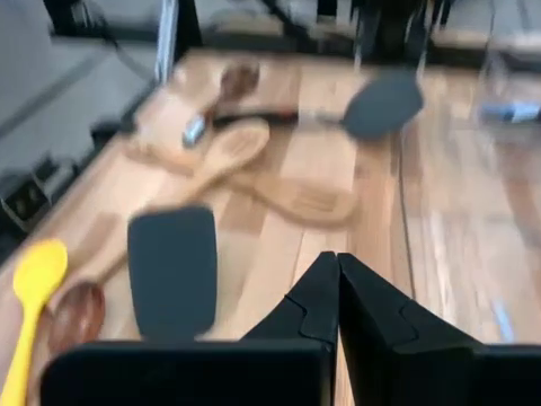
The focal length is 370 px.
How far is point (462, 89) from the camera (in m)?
0.58
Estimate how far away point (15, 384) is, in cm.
26.4
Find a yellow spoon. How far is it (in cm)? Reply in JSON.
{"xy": [40, 272], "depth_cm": 32.8}
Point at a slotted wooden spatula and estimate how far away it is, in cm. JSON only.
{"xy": [316, 204], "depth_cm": 39.8}
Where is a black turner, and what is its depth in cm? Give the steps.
Pixel: (173, 238)
Edges: (130, 276), (216, 273)
Size in the image = √((216 - 130)² + (276 - 273)²) = 86 px
Actual size ≈ 7.2 cm
Depth = focal length · actual size / size in the image = 370 · 7.2 / 86 = 31.0 cm
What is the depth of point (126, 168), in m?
0.45
